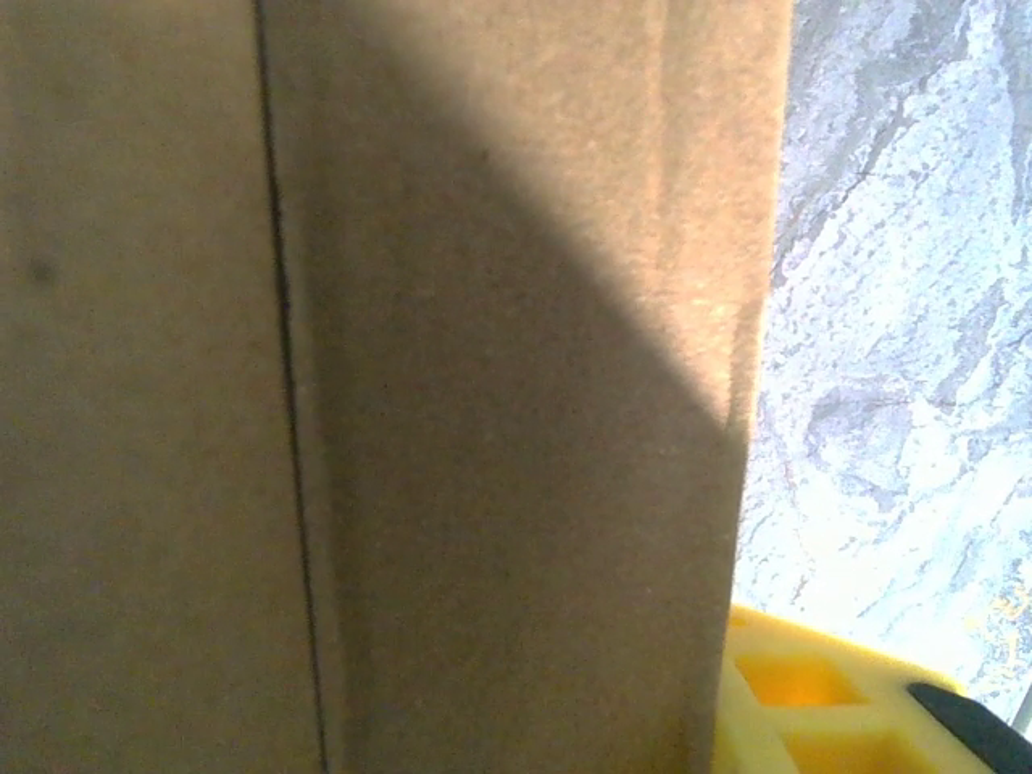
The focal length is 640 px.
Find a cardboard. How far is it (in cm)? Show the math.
Position in the image: (528, 184)
Endpoints: (297, 387), (752, 387)
Size in the image = 752 - 297 = 455 px
Real size ~ 3.8 cm
Distance from the camera = focal length * real size / size in the image = 640 * 3.8 / 455 = 5.3 cm
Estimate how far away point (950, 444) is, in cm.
17.8
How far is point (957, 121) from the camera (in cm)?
16.1
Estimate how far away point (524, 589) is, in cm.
5.6
